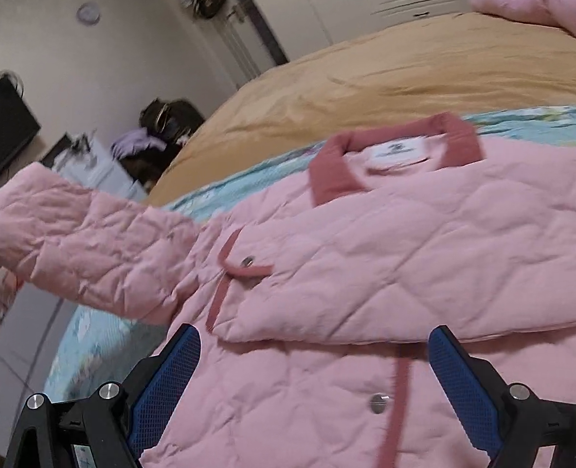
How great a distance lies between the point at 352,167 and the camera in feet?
1.277

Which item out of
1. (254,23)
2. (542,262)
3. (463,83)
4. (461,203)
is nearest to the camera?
(542,262)

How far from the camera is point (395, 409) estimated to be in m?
0.170

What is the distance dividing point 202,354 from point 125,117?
2.242m

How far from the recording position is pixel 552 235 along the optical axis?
0.161 metres

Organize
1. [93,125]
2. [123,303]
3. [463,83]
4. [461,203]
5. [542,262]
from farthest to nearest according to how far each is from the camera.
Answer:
1. [93,125]
2. [463,83]
3. [123,303]
4. [461,203]
5. [542,262]

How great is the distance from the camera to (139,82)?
205.0cm

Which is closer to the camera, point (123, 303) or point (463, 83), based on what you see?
point (123, 303)

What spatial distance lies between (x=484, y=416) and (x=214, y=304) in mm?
282

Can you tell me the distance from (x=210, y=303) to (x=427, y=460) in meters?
0.278

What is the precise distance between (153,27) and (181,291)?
3.043 m

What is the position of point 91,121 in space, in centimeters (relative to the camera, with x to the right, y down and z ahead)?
(-137.8, -78.3, 163.3)

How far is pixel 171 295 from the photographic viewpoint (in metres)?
0.352

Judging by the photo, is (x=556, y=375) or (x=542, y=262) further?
(x=542, y=262)

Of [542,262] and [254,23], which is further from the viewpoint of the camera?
[254,23]

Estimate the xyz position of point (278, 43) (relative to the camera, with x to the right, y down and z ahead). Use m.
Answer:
(-0.123, -1.664, 2.220)

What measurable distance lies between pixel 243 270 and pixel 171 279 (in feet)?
0.389

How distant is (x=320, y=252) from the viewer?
0.263 meters

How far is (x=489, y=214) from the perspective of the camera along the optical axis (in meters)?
0.196

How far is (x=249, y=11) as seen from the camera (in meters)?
2.080

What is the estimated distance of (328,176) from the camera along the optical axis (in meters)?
0.373

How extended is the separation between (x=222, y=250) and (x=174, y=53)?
299.5 cm

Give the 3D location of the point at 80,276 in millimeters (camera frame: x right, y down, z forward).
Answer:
(-251, 46, 292)
